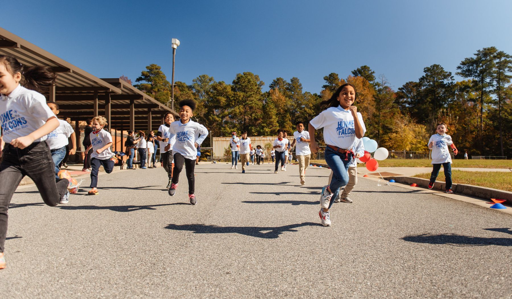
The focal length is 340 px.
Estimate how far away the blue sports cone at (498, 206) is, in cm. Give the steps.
Opposite edges: (489, 207), (506, 207)
Actual span ≈ 29.2 cm
Span in pixels = 506 - 489 = 17 px
Distance from the camera = focal length × actual span / span in pixels = 340 × 29.2 / 17 = 584.0 cm
